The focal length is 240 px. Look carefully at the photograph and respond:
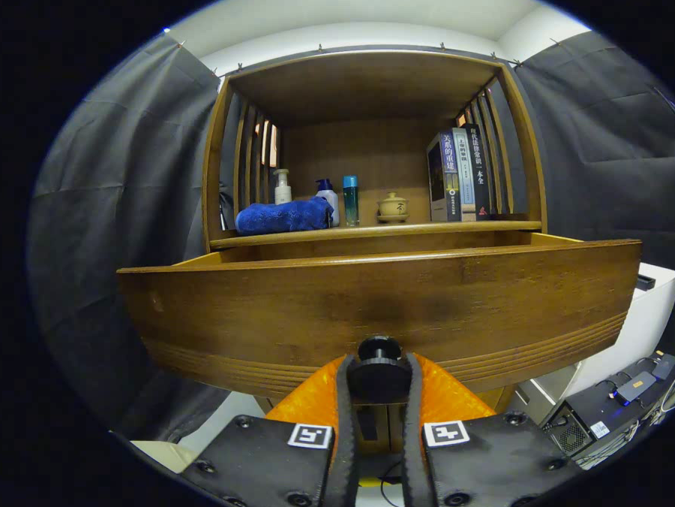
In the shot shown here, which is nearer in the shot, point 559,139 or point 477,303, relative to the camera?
point 477,303

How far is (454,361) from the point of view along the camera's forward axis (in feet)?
0.460

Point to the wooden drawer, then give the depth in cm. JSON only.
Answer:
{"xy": [374, 305], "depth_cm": 14.6}

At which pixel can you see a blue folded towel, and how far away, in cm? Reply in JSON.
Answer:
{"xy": [284, 216], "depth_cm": 42.6}

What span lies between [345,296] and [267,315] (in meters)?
0.059

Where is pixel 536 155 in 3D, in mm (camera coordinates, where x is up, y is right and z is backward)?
(184, 305, -252)

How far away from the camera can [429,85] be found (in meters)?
0.394

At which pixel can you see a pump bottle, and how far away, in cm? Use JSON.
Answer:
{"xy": [282, 187], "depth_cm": 63.7}

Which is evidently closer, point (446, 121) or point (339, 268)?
point (339, 268)

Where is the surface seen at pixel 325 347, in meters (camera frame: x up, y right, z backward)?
(-0.073, -0.010, -0.155)

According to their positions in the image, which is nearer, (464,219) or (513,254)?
(513,254)

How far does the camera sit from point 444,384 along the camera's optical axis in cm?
9.3

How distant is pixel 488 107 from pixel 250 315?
60.6 centimetres

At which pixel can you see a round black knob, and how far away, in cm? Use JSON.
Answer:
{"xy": [379, 371], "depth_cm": 10.9}

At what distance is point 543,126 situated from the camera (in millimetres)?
716

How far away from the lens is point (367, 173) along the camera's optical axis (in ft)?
2.211

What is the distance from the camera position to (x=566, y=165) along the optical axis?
696 millimetres

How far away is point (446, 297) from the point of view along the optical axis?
5.38 inches

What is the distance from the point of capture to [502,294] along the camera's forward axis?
5.09 inches

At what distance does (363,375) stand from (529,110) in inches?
58.79

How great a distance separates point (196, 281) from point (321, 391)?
134mm

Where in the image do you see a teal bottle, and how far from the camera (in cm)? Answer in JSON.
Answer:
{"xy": [350, 200], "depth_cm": 64.3}

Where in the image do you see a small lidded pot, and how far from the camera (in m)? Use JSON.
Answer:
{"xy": [392, 207], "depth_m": 0.618}
